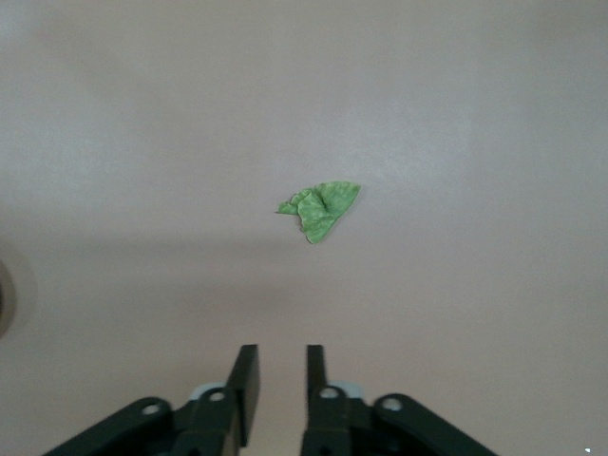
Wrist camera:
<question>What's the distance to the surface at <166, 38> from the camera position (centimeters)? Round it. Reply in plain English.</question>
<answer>Seen from the camera, the surface at <166, 38> lies at a depth of 58 centimeters.</answer>
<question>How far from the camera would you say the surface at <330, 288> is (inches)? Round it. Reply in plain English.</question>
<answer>From the lens, the surface at <330, 288> is about 24 inches away.</answer>
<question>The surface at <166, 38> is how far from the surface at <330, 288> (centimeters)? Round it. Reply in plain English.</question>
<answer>The straight-line distance between the surface at <330, 288> and the surface at <166, 38> is 48 centimeters.</answer>
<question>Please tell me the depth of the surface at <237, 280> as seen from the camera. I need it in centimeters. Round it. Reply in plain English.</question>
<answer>Relative to the camera, the surface at <237, 280> sits at a depth of 61 centimeters.</answer>
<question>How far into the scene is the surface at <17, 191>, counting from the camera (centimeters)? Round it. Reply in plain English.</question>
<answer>The surface at <17, 191> has a depth from the camera of 62 centimeters.</answer>
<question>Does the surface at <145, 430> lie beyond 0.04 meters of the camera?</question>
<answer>Yes.</answer>
